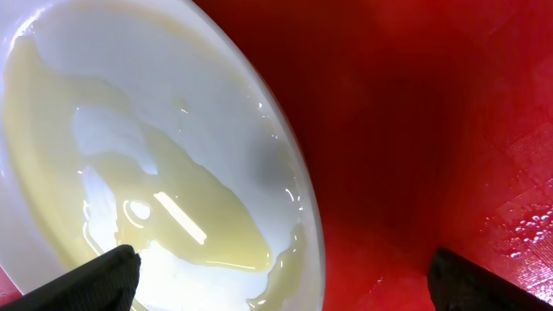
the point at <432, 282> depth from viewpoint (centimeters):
9.3
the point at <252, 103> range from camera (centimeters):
9.3
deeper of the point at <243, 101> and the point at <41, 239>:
point at <41, 239>
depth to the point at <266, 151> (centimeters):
9.5
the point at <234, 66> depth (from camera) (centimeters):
9.4
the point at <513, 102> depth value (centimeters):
7.7
